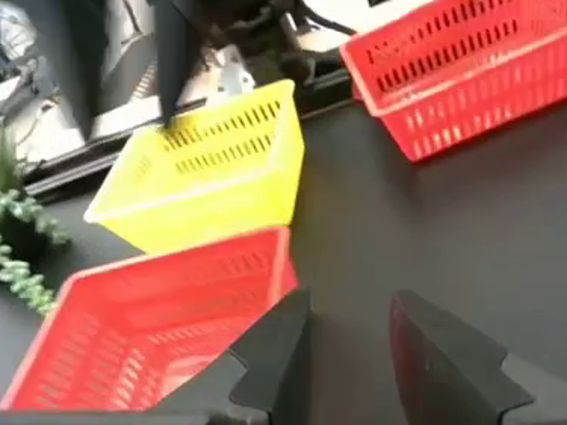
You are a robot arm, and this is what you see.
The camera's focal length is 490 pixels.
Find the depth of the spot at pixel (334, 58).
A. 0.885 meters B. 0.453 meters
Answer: B
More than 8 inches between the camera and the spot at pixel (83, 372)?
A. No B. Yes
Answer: B
